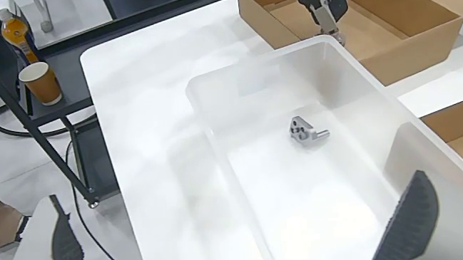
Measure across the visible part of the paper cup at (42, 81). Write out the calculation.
Real size ~ 11.6 cm
Edges: (28, 66), (59, 99)
Size in the image = sqrt((59 - 28)**2 + (99 - 66)**2) = 45 px
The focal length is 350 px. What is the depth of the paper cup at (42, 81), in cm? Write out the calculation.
Distance = focal length * real size / size in the image = 350 * 11.6 / 45 = 90.2 cm
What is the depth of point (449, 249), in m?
0.08
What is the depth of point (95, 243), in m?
1.13
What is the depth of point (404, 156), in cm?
36.5
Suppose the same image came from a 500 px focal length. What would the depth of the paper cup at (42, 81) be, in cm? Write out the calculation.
Distance = focal length * real size / size in the image = 500 * 11.6 / 45 = 128.9 cm
